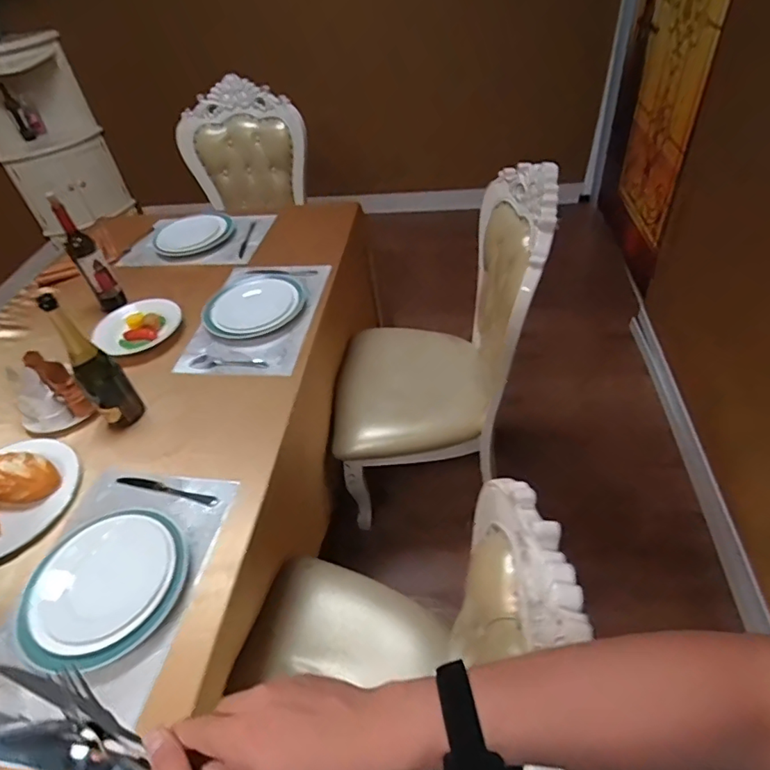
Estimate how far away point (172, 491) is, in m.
0.99
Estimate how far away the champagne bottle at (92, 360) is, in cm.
105.0
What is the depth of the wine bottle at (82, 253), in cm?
139.6
